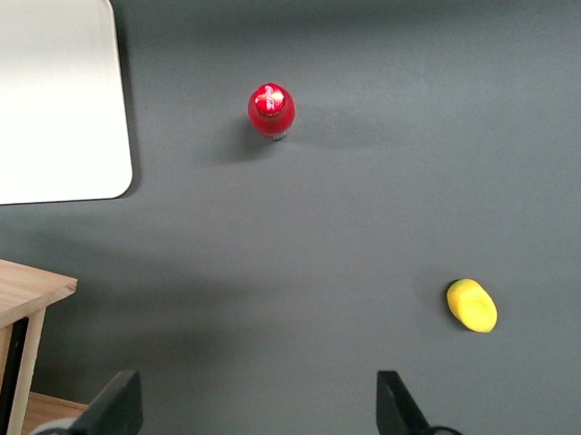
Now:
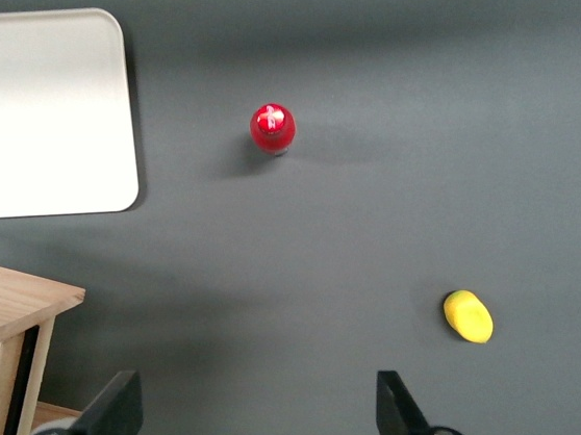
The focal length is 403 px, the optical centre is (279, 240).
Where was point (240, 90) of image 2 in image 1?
[237, 71]
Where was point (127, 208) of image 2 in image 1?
[121, 195]
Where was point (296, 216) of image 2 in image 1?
[295, 203]
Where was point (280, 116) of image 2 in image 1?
[279, 96]
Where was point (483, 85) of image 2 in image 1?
[490, 66]
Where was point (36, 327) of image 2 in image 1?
[25, 319]
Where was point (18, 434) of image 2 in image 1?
[9, 430]
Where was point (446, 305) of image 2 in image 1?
[449, 294]
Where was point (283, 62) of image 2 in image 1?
[282, 42]
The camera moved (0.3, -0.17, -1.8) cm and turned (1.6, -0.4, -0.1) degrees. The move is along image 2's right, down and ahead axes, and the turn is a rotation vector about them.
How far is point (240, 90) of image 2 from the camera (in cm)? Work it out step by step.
In image 1: (237, 71)
Lens distortion: small
Corrected for the turn = (237, 71) rotated by (-1.6, 0.4, 0.1) degrees = (241, 84)
Parallax in y = 84 - 90 = -6 px, too small to triangulate
Depth ≈ 56.2 cm
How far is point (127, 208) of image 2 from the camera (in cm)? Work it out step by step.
In image 1: (121, 195)
Lens distortion: small
Corrected for the turn = (121, 195) rotated by (-1.6, 0.4, 0.1) degrees = (125, 206)
Parallax in x = 125 - 127 = -2 px, too small to triangulate
Depth ≈ 58.1 cm
